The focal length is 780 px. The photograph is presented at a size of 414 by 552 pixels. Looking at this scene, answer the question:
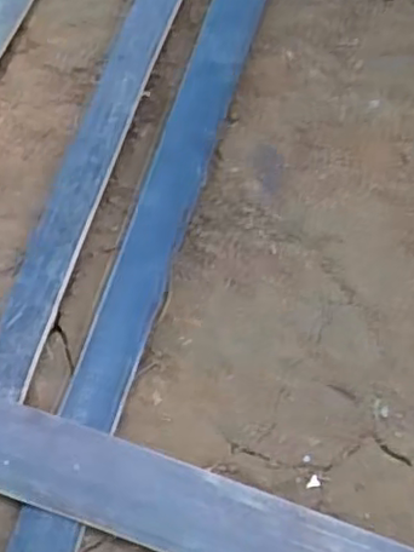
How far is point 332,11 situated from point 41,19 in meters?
0.20

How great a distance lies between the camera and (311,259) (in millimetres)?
478

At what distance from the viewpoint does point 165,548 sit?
15.31 inches

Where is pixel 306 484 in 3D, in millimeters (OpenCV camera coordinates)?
(53, 115, 433)

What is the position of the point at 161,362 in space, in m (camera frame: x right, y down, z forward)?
(-0.026, 0.050, 0.443)

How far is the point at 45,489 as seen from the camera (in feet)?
1.28

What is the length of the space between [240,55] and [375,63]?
9.5cm

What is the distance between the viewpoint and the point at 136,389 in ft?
1.43

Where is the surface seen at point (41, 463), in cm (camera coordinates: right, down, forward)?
(-8.6, 9.8, 39.2)

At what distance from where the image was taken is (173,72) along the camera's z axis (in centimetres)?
51.3

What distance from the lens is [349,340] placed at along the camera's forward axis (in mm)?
462

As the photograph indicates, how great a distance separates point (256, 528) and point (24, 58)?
32.7 centimetres

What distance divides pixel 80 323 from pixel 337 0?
0.943 ft

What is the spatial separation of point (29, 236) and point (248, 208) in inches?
5.33

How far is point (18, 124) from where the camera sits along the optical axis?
48.7 cm

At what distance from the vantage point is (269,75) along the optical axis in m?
0.52

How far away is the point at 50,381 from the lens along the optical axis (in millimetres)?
427
